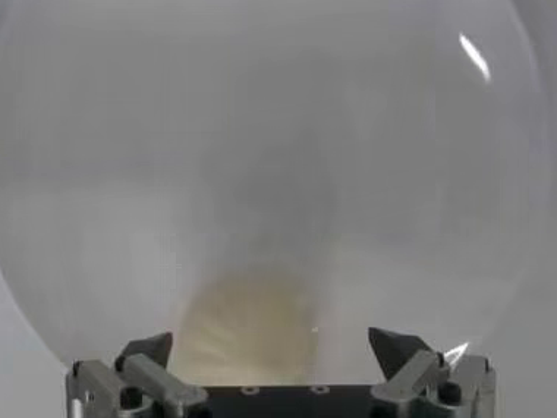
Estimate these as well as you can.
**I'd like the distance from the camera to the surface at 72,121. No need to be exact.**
10 in

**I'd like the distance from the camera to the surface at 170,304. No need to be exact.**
11 in

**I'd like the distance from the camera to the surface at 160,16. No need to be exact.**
10 in

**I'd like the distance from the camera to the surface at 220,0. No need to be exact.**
10 in

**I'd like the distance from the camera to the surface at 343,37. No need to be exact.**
11 in

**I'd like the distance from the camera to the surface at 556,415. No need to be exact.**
13 in

